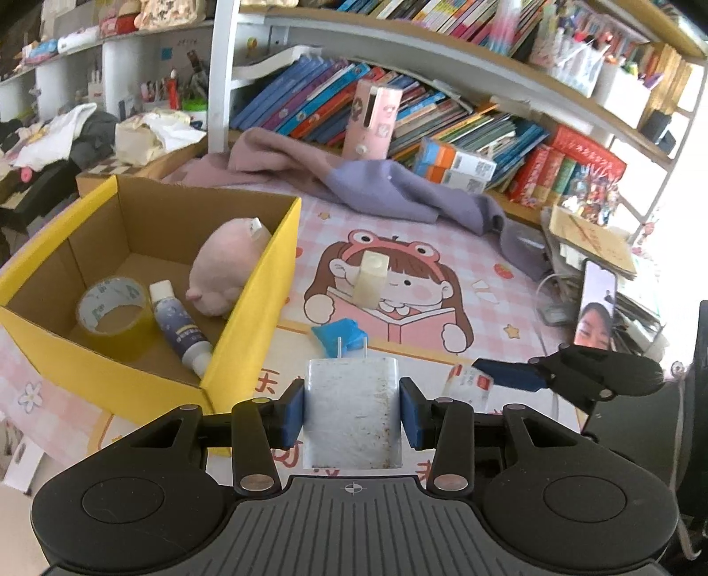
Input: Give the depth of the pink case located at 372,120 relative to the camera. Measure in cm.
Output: approx. 50.1 cm
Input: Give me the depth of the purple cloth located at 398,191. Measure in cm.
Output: approx. 52.2 cm
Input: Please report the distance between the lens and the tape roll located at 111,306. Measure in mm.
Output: approx. 292 mm
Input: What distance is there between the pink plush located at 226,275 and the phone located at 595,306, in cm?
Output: approx. 49.2 cm
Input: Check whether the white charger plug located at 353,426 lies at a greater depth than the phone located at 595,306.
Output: no
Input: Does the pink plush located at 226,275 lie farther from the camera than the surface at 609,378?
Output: yes
